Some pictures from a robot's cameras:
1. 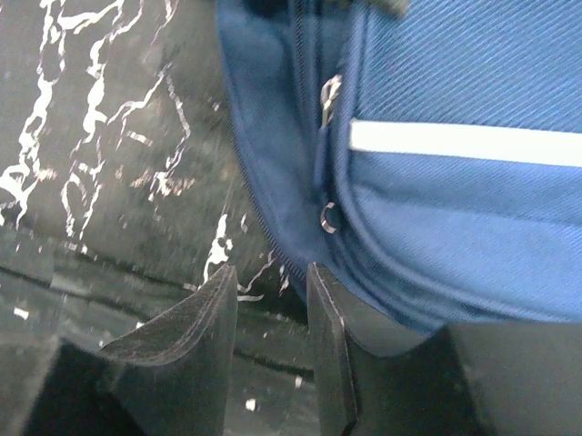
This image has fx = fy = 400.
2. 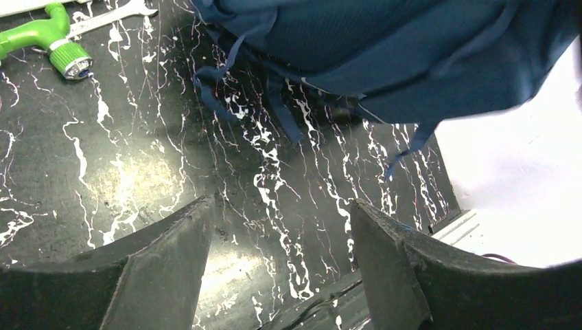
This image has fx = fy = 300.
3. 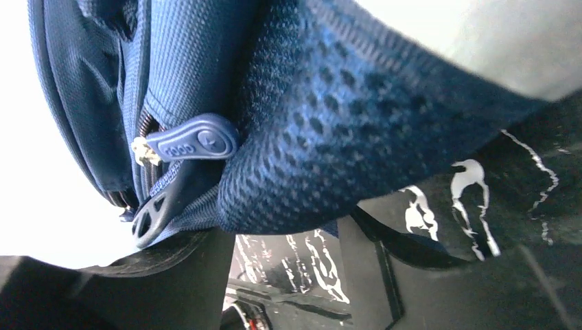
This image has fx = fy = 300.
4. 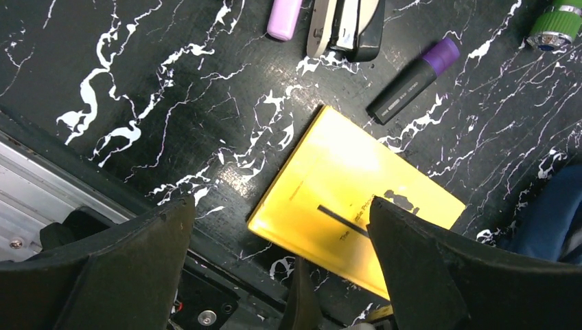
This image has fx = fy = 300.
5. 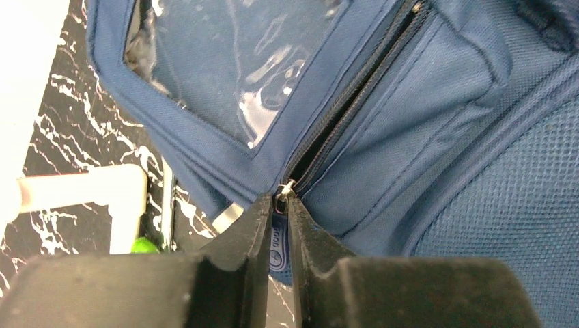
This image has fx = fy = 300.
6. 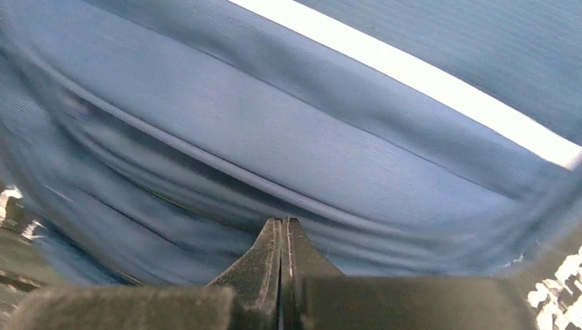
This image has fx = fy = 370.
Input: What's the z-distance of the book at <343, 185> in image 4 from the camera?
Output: ~31.6 cm
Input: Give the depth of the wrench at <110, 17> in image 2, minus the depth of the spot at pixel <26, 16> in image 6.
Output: 22.5 cm
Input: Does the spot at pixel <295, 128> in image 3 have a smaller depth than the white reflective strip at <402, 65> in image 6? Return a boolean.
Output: True
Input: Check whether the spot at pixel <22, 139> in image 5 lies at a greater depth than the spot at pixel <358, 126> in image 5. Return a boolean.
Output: True
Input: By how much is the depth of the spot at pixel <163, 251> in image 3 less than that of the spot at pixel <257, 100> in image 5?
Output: 6.0 cm
